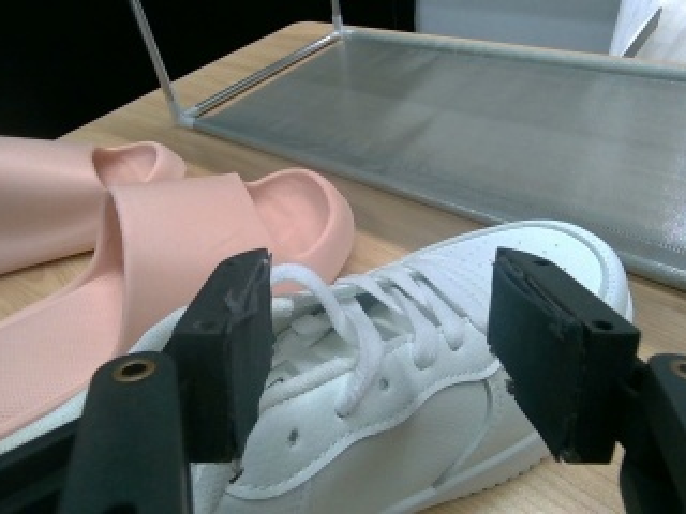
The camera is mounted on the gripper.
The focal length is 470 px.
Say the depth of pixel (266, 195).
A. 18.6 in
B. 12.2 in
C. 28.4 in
B.
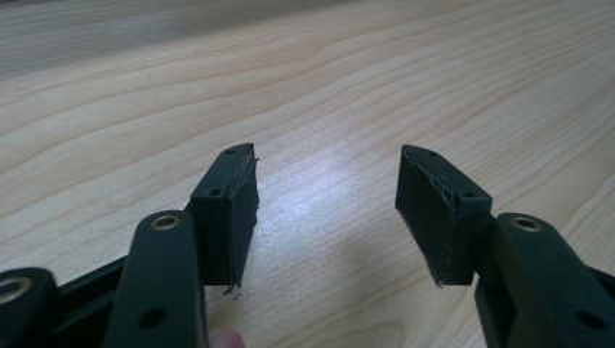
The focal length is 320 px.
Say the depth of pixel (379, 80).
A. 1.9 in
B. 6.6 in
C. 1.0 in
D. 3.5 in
B.
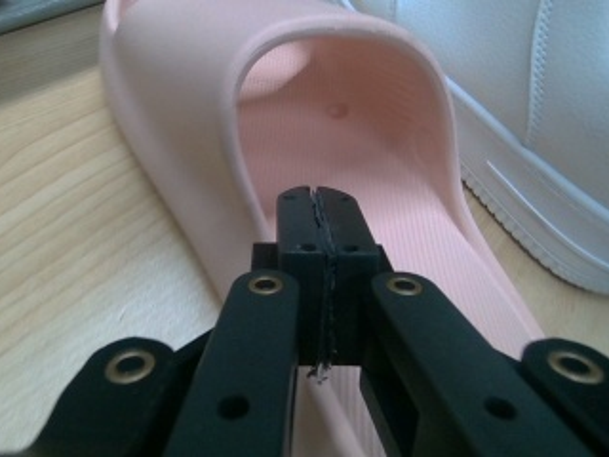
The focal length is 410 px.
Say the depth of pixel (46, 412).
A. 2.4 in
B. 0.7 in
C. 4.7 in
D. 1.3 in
C.
